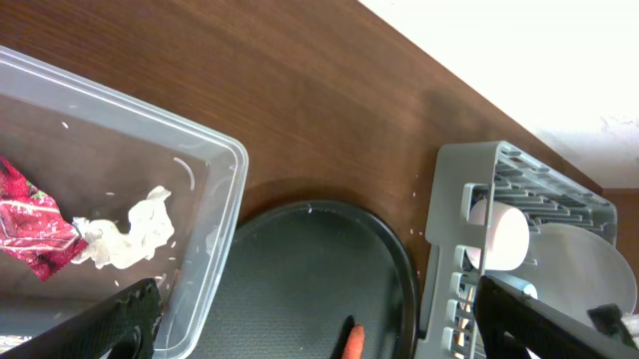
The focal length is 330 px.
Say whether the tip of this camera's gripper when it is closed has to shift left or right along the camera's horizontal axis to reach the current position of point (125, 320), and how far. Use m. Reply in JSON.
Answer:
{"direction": "left", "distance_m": 0.047}

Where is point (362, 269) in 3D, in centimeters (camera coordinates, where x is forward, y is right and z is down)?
(46.4, 6.1, 12.8)

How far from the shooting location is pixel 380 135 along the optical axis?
1.616 ft

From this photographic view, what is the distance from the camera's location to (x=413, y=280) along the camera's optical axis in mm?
495

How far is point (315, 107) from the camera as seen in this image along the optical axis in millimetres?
433

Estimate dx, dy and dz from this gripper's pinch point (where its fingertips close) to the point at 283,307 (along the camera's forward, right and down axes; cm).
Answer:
(30.3, -4.5, 12.3)

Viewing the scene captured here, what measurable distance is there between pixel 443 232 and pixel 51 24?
0.538 m

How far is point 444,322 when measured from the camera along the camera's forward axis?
469 mm

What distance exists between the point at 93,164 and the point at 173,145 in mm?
72

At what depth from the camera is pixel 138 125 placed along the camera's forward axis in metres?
0.295

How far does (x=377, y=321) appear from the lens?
18.71 inches

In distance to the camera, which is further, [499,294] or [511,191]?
[511,191]

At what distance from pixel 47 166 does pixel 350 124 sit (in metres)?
0.344

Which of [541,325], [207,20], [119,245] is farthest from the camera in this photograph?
[207,20]

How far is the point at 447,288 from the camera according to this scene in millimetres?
479

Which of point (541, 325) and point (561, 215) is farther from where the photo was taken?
point (561, 215)

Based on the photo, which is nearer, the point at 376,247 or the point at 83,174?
the point at 83,174

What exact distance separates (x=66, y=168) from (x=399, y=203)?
1.374 ft

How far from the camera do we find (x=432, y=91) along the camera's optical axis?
0.556 m

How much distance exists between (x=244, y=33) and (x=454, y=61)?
36.8 centimetres

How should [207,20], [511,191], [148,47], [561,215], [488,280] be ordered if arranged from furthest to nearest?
[561,215], [511,191], [207,20], [148,47], [488,280]

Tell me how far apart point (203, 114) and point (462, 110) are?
463 millimetres

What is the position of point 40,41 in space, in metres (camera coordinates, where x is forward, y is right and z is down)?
(0.287, -0.250, -0.124)

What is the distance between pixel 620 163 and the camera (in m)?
0.755

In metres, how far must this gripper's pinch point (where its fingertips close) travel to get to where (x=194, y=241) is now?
0.268

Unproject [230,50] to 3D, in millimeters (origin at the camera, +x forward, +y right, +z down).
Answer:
(375, -105, -151)

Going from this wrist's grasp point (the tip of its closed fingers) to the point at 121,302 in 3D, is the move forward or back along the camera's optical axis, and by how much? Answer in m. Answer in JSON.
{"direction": "back", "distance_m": 0.018}
